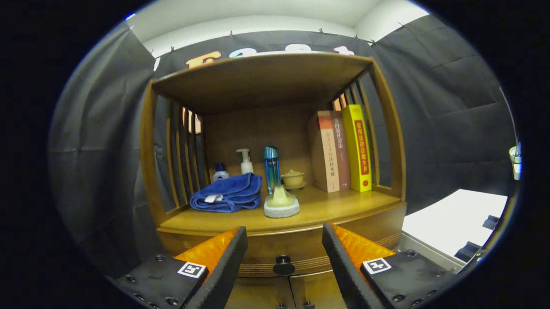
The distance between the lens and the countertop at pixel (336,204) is 36.0 centimetres.
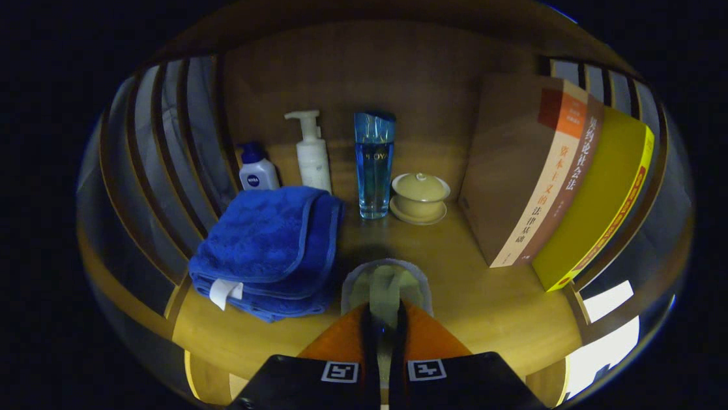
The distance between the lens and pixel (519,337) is 15.3 centimetres.
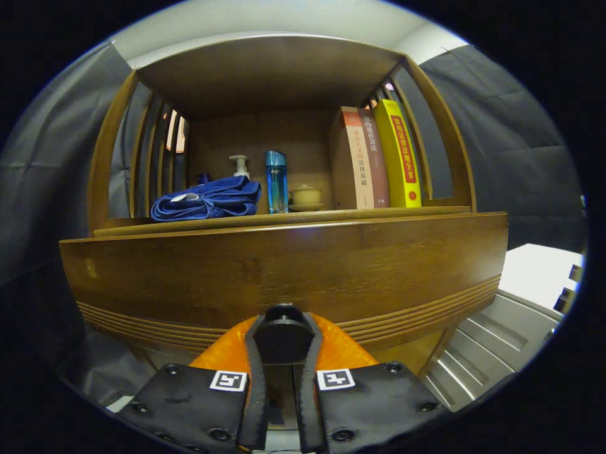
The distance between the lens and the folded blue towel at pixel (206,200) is 32.5 centimetres.
